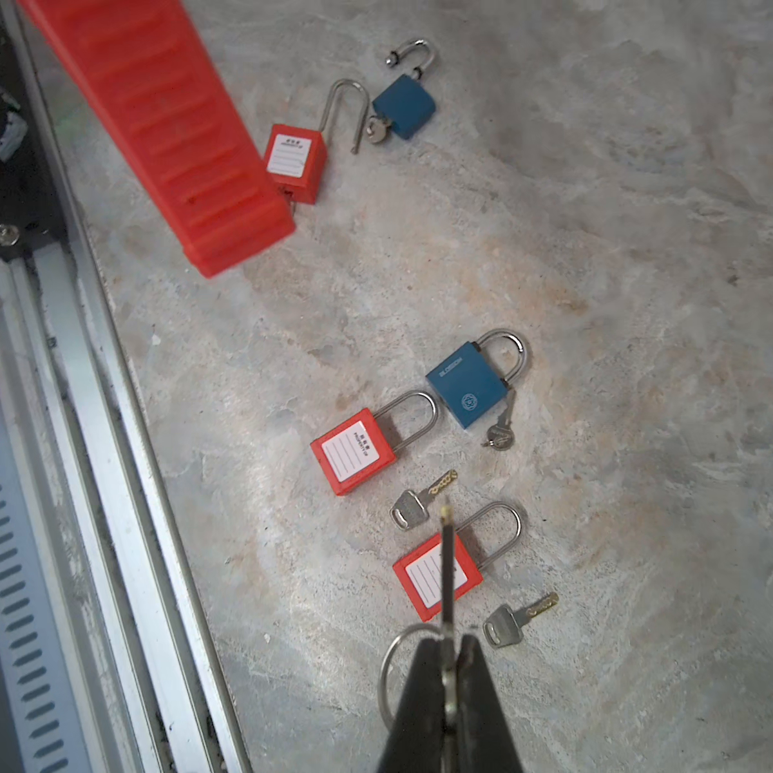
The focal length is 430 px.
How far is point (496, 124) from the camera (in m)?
0.35
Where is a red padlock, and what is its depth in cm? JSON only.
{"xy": [298, 146], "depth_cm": 32.5}
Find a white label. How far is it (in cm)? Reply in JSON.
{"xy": [350, 449], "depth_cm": 28.7}
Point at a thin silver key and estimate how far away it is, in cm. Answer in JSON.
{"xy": [504, 623], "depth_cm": 28.5}
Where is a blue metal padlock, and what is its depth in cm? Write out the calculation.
Position in the image: (466, 379)
Edge pixels: (445, 402), (522, 339)
Apparent size = √((522 − 445)² + (402 − 339)²) = 99 px
Actual size ≈ 7.0 cm
Depth = focal length × actual size ÷ apparent size = 430 × 7.0 ÷ 99 = 30.4 cm
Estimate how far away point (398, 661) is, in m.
0.28
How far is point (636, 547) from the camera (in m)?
0.29
